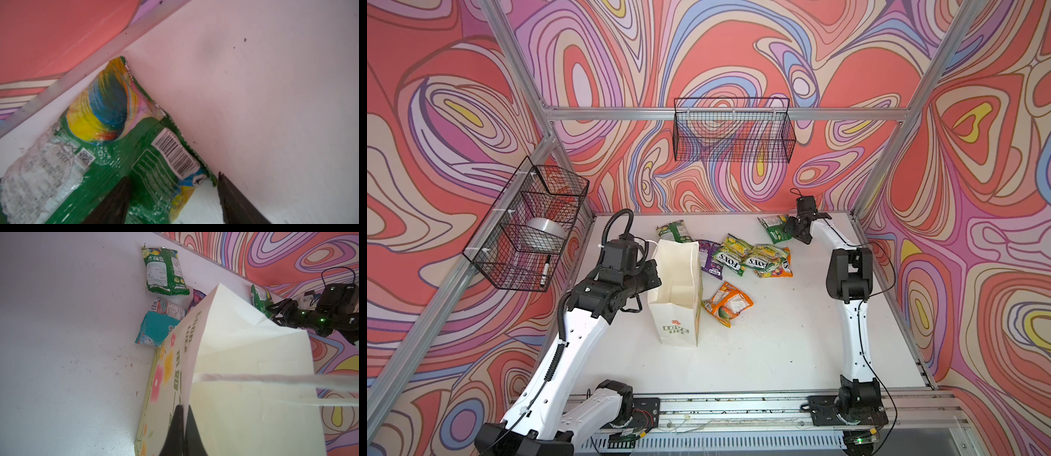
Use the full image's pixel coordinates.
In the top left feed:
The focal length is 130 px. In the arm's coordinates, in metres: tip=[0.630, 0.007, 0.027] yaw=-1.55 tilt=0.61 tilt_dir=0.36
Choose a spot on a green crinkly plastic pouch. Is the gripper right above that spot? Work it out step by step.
Green crinkly plastic pouch: at (116, 166)
Going straight down, the gripper lands at: (174, 183)
Offset right in the picture ≈ -0.039 m
Offset up in the picture ≈ 0.013 m
Picture right, in the arm's axes = (cos(yaw), sin(yaw)) = (cos(-1.55), sin(-1.55)) = (0.021, -1.000)
Picture up, in the arm's axes = (-sin(yaw), cos(yaw)) = (1.000, 0.021)
Move = offset right × picture right + offset up × picture up = -0.039 × (0.021, -1.000) + 0.013 × (1.000, 0.021) = (0.012, 0.039) m
Target = tip + move = (0.630, 0.007) + (0.012, 0.039) = (0.642, 0.046) m
Length of the move = √(0.012² + 0.039²) = 0.041 m
Lined up (within 0.02 m)? 0.041 ≥ 0.02, so no
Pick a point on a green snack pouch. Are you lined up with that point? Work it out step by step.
Green snack pouch: at (120, 155)
Going straight down, the gripper lands at: (174, 183)
Offset right in the picture ≈ -0.037 m
Offset up in the picture ≈ 0.020 m
Picture right, in the arm's axes = (cos(yaw), sin(yaw)) = (cos(-1.55), sin(-1.55)) = (0.021, -1.000)
Picture up, in the arm's axes = (-sin(yaw), cos(yaw)) = (1.000, 0.021)
Move = offset right × picture right + offset up × picture up = -0.037 × (0.021, -1.000) + 0.020 × (1.000, 0.021) = (0.019, 0.037) m
Target = tip + move = (0.630, 0.007) + (0.019, 0.037) = (0.649, 0.044) m
Length of the move = √(0.019² + 0.037²) = 0.042 m
Lined up (within 0.02 m)? 0.042 ≥ 0.02, so no
